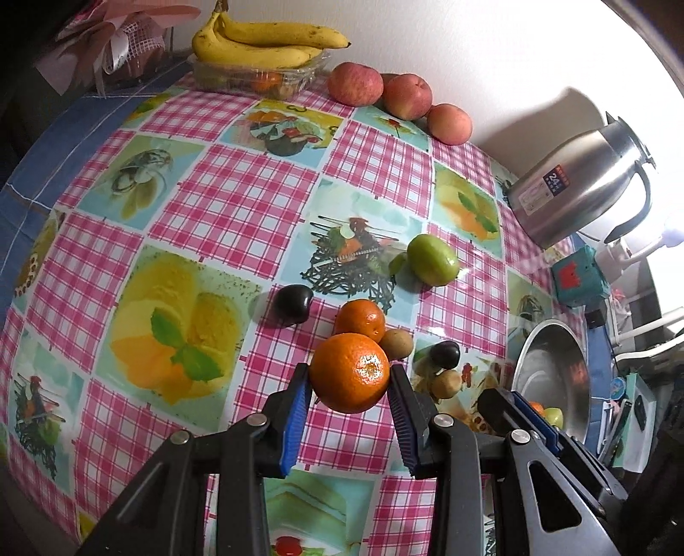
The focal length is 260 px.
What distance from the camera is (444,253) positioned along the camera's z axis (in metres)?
0.206

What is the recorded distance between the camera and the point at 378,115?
1.016 ft

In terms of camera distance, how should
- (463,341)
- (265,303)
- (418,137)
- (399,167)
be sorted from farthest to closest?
(418,137) → (399,167) → (463,341) → (265,303)

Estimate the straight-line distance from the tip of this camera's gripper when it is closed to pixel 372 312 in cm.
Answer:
5.6

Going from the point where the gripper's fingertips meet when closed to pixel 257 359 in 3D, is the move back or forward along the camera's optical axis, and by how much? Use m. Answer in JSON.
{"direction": "forward", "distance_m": 0.041}

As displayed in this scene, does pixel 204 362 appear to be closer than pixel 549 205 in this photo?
Yes

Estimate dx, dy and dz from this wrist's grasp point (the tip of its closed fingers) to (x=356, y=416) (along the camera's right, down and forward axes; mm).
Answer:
(8, 50, 49)

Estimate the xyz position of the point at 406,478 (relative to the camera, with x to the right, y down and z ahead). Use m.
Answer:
(0.048, 0.144, 0.173)

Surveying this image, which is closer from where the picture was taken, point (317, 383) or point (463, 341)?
point (317, 383)

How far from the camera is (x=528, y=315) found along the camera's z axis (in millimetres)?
274

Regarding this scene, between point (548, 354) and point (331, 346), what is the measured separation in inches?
12.65

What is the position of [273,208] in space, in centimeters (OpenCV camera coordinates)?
(-6.3, -8.0, 21.1)

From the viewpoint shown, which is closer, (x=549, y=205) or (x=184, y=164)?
(x=184, y=164)

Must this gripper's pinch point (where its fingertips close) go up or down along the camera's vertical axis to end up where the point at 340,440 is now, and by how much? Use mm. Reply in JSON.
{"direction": "down", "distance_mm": 66}

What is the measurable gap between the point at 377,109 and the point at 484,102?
185 mm

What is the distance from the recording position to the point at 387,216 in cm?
24.4

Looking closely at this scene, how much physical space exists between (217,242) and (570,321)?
0.495m

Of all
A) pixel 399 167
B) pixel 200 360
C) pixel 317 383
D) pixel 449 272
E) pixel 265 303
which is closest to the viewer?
pixel 317 383

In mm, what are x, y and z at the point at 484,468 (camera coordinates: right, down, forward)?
(43, 52, 61)

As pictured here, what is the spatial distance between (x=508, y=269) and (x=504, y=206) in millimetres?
125

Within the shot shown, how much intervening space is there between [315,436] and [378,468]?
5.8 cm

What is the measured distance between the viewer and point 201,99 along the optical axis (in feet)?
0.739

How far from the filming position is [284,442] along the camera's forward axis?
6.8 centimetres

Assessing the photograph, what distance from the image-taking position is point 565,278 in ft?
0.983

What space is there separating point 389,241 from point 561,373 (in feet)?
1.007

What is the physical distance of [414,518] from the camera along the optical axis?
0.159 m

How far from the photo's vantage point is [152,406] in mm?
135
